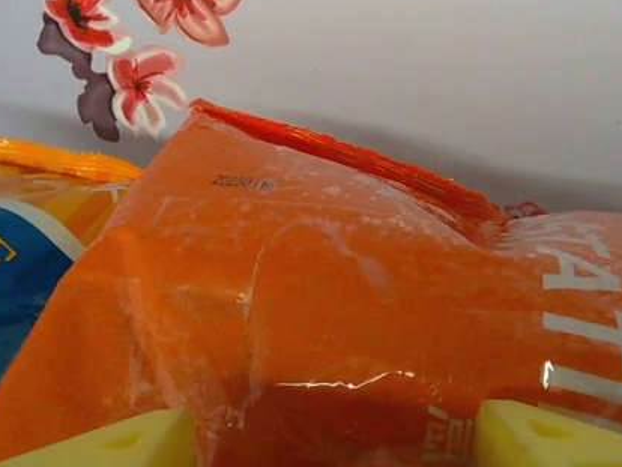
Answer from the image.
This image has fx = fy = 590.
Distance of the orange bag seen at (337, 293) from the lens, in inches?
4 in

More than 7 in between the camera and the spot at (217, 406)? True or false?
False

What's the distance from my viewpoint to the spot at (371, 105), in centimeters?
27 cm

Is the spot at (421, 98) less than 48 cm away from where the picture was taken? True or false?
True

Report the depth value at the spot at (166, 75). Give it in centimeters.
30 cm

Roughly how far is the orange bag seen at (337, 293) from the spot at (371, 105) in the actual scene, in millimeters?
180 mm

